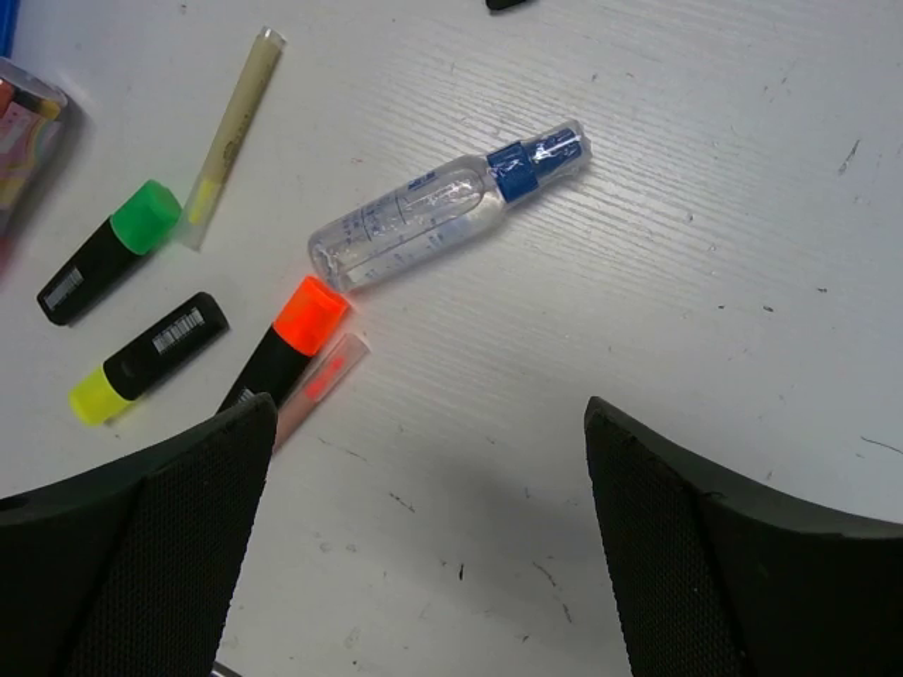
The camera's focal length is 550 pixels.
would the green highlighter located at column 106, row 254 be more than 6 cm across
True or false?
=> False
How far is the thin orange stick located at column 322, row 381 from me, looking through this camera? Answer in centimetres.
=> Looks like 28.4 cm.
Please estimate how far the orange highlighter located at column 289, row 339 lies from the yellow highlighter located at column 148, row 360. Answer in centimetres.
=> I'd say 8.8 cm.
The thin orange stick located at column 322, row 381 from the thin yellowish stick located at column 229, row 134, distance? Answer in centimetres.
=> Around 13.5 cm.
